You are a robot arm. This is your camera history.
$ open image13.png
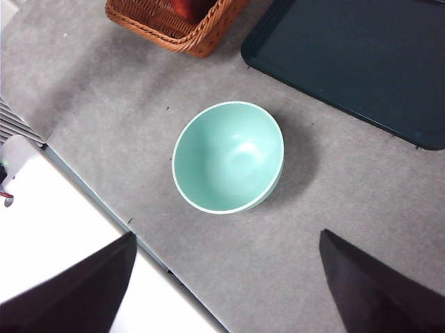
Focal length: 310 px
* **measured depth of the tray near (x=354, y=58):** 0.35m
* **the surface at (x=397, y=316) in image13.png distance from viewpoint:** 0.08m
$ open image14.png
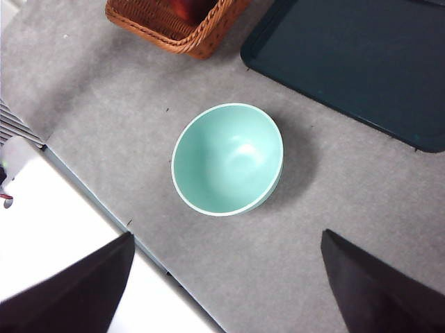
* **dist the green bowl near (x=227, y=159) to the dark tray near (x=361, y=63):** 0.18m
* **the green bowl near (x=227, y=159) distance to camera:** 0.37m
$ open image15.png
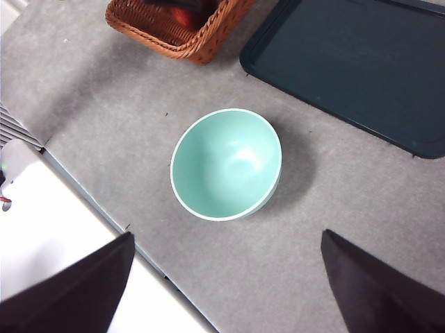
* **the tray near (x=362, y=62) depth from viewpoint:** 0.36m
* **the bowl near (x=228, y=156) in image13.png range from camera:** 0.37m
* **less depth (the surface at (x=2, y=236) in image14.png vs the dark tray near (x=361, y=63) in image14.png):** the dark tray near (x=361, y=63) in image14.png
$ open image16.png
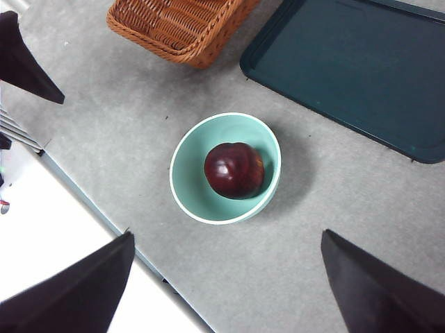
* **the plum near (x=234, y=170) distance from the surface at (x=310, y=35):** 0.22m
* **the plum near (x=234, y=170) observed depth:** 0.30m
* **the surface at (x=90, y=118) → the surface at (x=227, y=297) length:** 0.34m
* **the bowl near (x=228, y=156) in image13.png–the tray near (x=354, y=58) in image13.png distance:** 0.18m
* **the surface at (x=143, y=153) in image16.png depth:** 0.43m
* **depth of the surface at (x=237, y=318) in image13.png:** 0.31m
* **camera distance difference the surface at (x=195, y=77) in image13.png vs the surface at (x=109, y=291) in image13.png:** 0.33m
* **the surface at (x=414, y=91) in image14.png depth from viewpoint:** 0.32m
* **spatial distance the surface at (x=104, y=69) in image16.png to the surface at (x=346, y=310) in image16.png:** 0.52m
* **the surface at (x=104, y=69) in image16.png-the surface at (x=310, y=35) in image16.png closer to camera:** the surface at (x=310, y=35) in image16.png
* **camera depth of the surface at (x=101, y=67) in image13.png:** 0.51m
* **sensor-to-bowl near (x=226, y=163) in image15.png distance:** 0.37m
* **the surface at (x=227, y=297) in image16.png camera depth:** 0.32m
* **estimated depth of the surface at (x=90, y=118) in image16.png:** 0.49m
